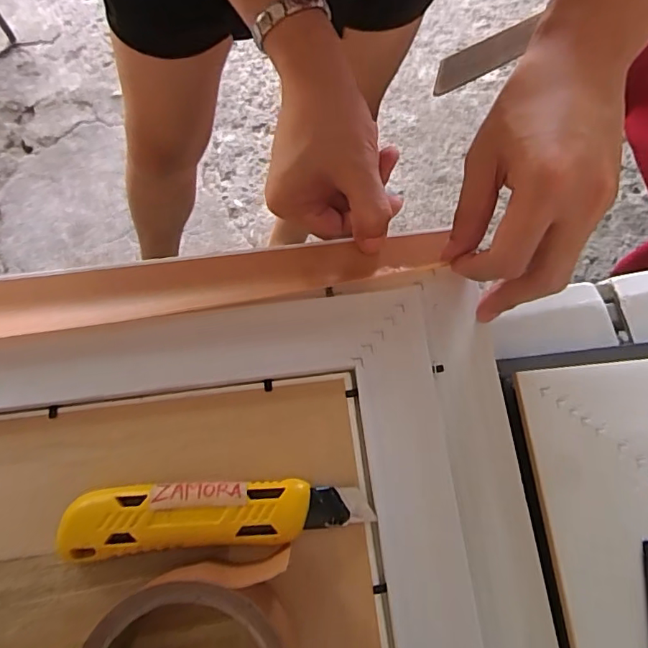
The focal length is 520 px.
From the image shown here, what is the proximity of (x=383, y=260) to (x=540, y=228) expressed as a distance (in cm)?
10.0

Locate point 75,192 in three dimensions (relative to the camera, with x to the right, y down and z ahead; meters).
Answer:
(-0.574, -0.304, 1.201)

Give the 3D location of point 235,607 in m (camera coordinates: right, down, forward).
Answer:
(-0.038, 0.124, 0.227)

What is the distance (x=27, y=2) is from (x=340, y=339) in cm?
156.6

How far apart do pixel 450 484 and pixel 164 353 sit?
18.1 centimetres

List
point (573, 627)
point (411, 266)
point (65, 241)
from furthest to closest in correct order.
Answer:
1. point (65, 241)
2. point (411, 266)
3. point (573, 627)

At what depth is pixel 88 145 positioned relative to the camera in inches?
48.42

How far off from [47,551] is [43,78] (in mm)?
1348

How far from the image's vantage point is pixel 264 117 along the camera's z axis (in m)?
1.242

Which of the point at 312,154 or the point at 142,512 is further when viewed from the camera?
the point at 312,154

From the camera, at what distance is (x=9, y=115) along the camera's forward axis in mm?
1264

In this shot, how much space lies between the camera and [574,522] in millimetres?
274

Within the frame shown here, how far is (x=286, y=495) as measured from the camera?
0.274 meters

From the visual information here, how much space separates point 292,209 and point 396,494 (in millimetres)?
177

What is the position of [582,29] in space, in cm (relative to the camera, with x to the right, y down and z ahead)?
(12.7, -14.4, 25.5)

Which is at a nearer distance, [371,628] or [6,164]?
[371,628]

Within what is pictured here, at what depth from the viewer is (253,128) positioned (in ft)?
4.032

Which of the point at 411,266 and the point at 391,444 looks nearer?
the point at 391,444

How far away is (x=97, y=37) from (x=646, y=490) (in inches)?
59.94

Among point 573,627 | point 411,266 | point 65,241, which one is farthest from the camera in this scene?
point 65,241

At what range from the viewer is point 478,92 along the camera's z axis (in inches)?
49.59

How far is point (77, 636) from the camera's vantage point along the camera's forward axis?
0.266 metres

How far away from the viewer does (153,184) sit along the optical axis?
2.368ft
